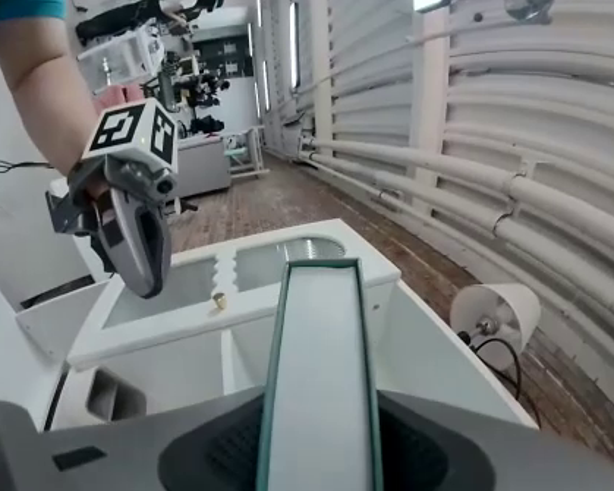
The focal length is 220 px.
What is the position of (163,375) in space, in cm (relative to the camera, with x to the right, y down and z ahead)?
(-27.1, 22.9, 32.8)

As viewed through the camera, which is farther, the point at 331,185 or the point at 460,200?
the point at 331,185

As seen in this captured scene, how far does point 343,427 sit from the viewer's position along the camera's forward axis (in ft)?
0.21

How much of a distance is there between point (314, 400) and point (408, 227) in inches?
56.31

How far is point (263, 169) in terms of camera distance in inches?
132.04

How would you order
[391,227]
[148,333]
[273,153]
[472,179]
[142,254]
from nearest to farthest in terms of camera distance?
1. [142,254]
2. [148,333]
3. [472,179]
4. [391,227]
5. [273,153]

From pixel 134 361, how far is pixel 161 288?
9.55 inches

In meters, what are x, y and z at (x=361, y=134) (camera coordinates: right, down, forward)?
(0.602, -1.299, 2.434)

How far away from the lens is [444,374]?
0.27 m

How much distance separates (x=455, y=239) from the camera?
96.3 cm

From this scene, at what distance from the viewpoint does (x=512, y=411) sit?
155 millimetres

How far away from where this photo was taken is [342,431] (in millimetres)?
63

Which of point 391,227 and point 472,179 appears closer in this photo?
point 472,179

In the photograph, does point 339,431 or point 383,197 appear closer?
point 339,431

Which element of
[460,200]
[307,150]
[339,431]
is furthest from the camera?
[307,150]

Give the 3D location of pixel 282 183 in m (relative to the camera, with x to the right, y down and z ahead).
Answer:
(-0.306, -0.755, 2.716)

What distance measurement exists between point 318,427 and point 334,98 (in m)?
3.60

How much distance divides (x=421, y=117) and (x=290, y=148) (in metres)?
3.33

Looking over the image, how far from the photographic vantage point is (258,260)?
1.658 ft

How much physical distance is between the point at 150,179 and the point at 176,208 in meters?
1.72

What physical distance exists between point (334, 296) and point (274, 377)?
0.04 metres

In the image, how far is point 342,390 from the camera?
0.241 feet

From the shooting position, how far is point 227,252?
52.7cm
